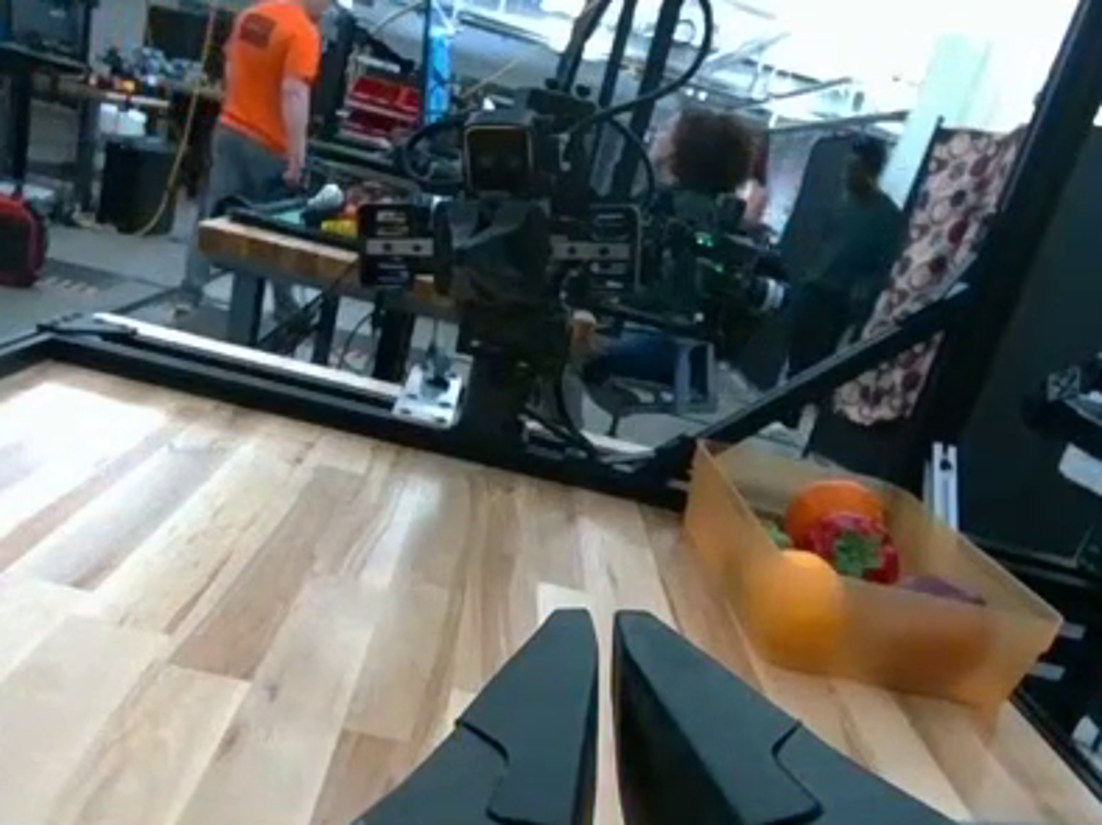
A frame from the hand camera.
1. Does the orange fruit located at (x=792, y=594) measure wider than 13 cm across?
No
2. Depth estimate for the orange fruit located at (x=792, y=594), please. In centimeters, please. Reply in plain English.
54.8 cm.
